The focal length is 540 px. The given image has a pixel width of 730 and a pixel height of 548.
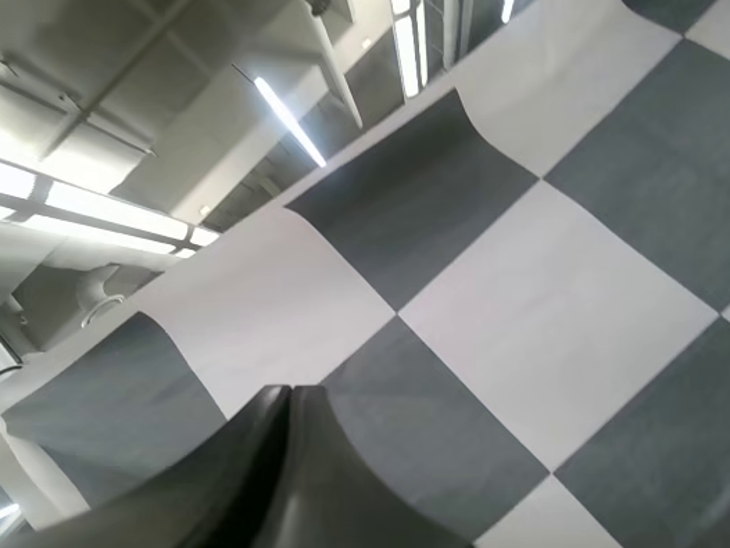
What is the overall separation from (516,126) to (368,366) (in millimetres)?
218

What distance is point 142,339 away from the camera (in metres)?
0.443

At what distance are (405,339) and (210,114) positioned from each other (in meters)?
2.751

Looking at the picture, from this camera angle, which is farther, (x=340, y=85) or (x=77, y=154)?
(x=340, y=85)

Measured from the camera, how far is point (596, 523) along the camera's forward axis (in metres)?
0.356

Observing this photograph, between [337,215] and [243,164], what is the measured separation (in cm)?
311.8

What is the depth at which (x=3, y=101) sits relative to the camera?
2043 millimetres

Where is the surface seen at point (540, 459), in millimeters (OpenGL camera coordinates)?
(120, -127, -372)

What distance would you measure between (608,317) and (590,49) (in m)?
0.206

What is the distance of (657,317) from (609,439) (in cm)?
8.9

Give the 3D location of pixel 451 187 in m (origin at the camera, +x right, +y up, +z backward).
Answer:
(0.067, 0.067, -0.424)

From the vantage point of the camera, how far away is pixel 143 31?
2246 mm

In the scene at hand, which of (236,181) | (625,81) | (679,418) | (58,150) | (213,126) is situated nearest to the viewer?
(679,418)

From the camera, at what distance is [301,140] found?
142.99 inches

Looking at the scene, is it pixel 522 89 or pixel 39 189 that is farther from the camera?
pixel 39 189

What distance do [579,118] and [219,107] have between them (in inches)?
108.34

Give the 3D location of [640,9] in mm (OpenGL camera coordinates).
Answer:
(216, 208, -421)

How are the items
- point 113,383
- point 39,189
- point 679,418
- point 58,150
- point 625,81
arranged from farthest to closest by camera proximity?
1. point 58,150
2. point 39,189
3. point 113,383
4. point 625,81
5. point 679,418

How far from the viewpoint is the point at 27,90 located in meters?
2.079

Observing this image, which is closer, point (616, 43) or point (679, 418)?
point (679, 418)

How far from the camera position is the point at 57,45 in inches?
80.05

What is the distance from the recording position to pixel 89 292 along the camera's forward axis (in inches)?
124.70

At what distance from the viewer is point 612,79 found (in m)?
0.408
